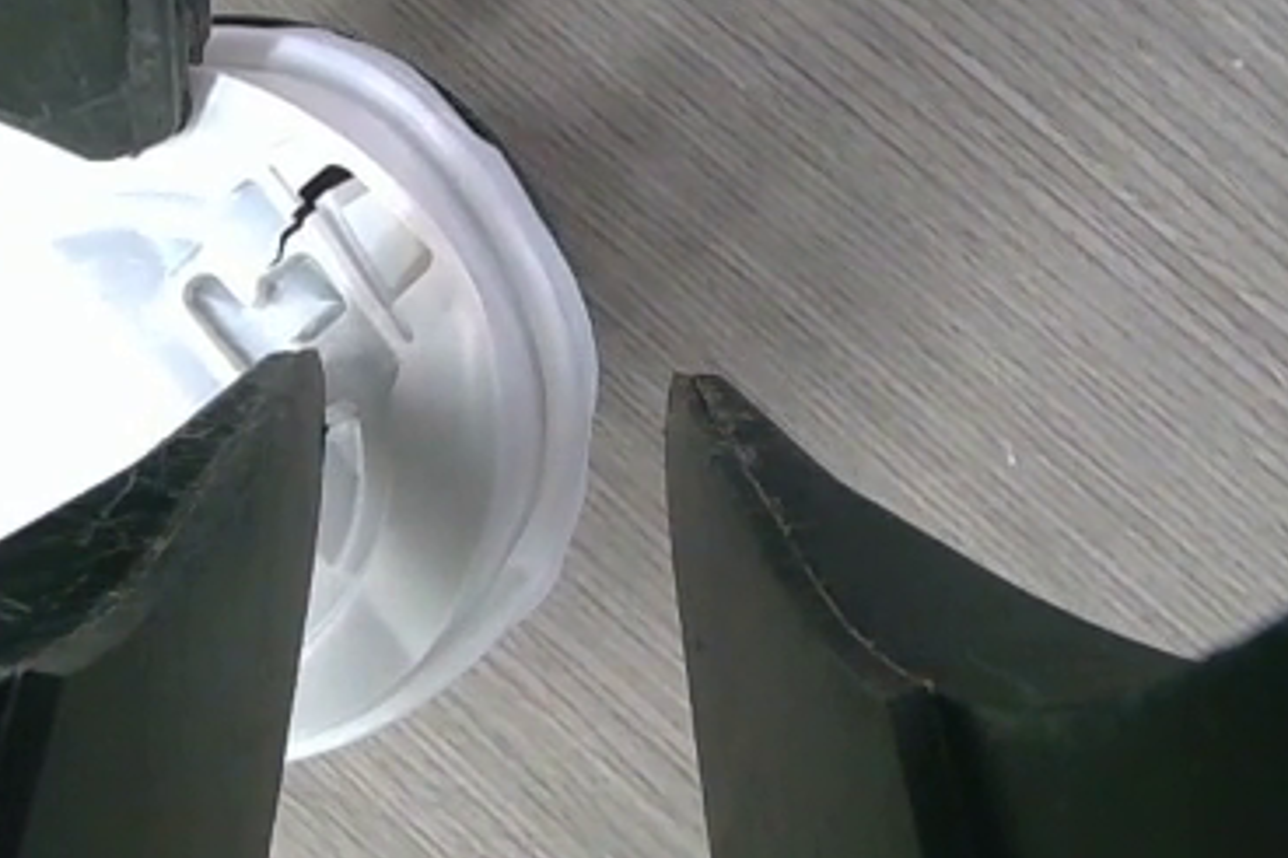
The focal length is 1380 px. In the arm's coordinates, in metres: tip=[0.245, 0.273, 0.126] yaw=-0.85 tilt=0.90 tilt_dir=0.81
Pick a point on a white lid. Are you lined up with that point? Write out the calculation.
White lid: at (22, 457)
Where the gripper would land if lowered straight down: (493, 404)
Offset right in the image ≈ -0.056 m
Offset up in the image ≈ -0.007 m
Image right, in the arm's axes = (cos(yaw), sin(yaw)) = (cos(-0.85), sin(-0.85)) = (0.660, -0.751)
Image up, in the arm's axes = (-sin(yaw), cos(yaw)) = (0.751, 0.660)
Move = offset right · image right + offset up · image up = -0.056 · (0.660, -0.751) + (-0.007) · (0.751, 0.660) = (-0.042, 0.037) m
New position = tip + move = (0.245, 0.273) + (-0.042, 0.037) = (0.203, 0.310) m
Length of the move = √((-0.042)² + 0.037²) = 0.056 m
Lined up (within 0.02 m)? 0.056 ≥ 0.02, so no
